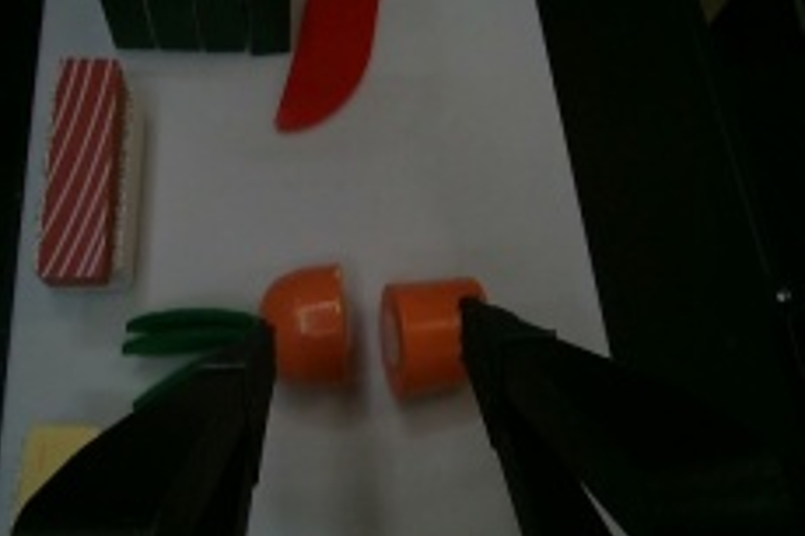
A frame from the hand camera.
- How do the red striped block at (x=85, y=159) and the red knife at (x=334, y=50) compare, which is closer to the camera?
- The red striped block is the nearer one.
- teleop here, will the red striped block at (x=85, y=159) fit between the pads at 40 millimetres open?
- yes
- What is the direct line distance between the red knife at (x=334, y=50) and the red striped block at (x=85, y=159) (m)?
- Around 0.131 metres, point to point.
